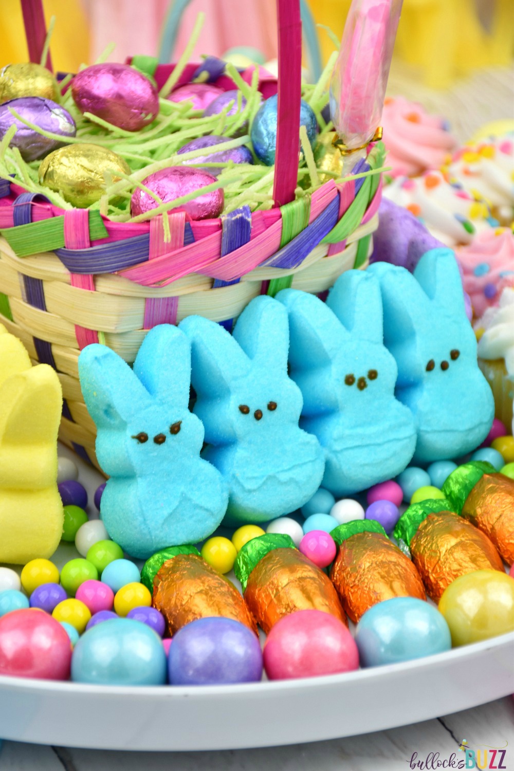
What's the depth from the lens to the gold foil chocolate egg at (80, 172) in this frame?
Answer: 39.5 cm from the camera.
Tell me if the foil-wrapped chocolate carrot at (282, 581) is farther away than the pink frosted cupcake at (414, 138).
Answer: No
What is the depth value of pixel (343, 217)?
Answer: 40.9 cm, roughly.
